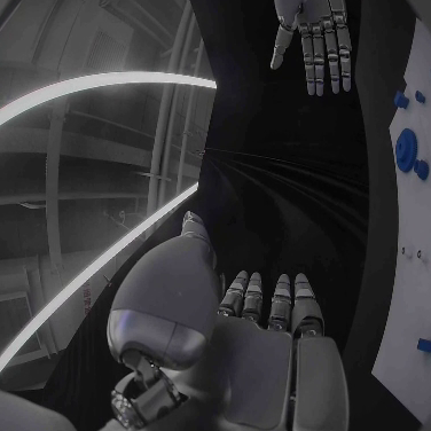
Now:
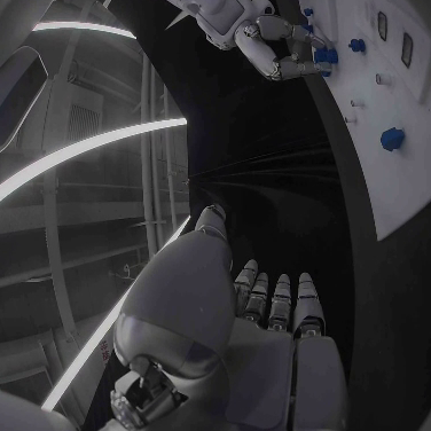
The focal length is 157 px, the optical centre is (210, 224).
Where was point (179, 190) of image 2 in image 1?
[191, 152]
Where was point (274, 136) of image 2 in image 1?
[304, 148]
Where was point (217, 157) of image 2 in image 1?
[239, 140]
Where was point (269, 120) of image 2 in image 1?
[304, 129]
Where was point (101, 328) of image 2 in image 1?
[87, 271]
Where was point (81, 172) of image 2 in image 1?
[94, 104]
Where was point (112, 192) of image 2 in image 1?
[123, 132]
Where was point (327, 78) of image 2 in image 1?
[397, 167]
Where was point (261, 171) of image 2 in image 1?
[281, 177]
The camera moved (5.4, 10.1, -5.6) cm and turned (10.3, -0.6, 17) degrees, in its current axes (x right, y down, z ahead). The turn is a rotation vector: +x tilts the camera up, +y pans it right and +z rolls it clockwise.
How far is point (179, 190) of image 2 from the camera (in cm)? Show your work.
In image 1: (191, 152)
Lens distortion: too large to triangulate
Depth ≈ 285.4 cm
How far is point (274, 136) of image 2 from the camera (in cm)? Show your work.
In image 1: (304, 148)
Lens distortion: too large to triangulate
Depth ≈ 107.0 cm
